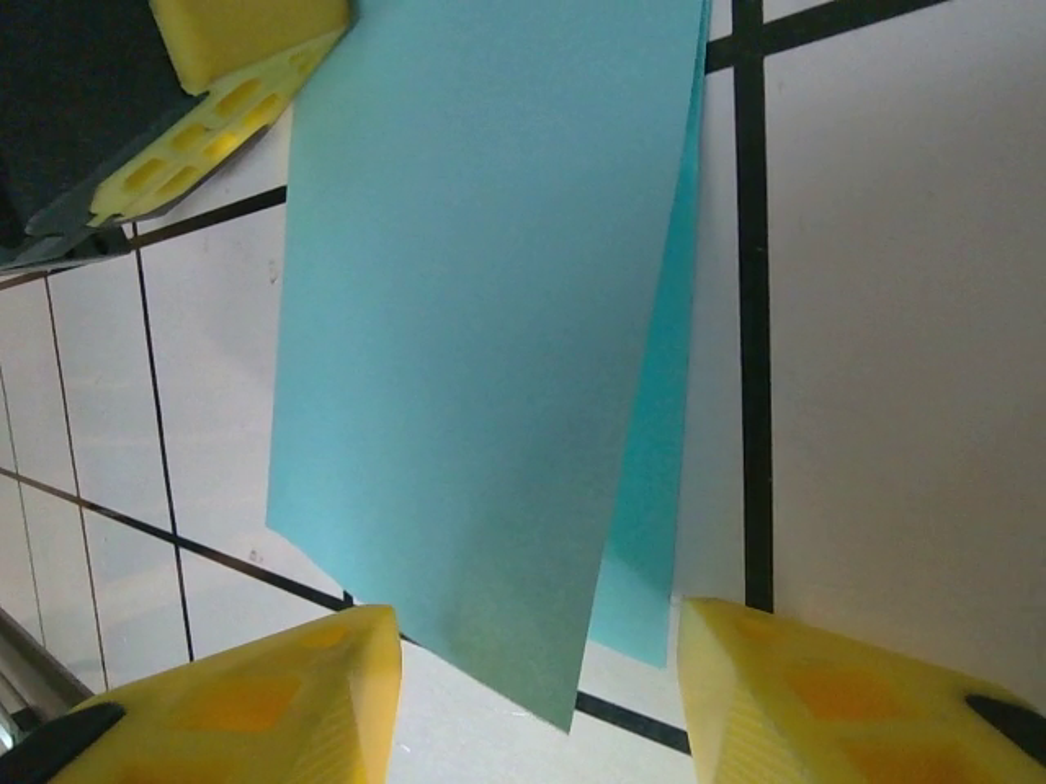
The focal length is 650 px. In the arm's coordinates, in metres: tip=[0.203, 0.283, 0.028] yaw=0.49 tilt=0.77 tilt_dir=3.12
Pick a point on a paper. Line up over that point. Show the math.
Paper: pixel (487, 147)
Where the gripper would land: (606, 596)
Offset right in the image ≈ -0.022 m
Offset up in the image ≈ 0.075 m
Image right, in the arm's axes = (cos(yaw), sin(yaw)) = (cos(0.49), sin(0.49)) = (0.882, 0.471)
Image up, in the arm's axes = (-sin(yaw), cos(yaw)) = (-0.471, 0.882)
Move = offset right × image right + offset up × image up = -0.022 × (0.882, 0.471) + 0.075 × (-0.471, 0.882) = (-0.055, 0.056) m
Target = tip + move = (0.203, 0.283) + (-0.055, 0.056) = (0.148, 0.339) m
Distance to move = √((-0.055)² + 0.056²) = 0.078 m
Lined up to begin with (within 0.02 m)? 0.078 ≥ 0.02, so no
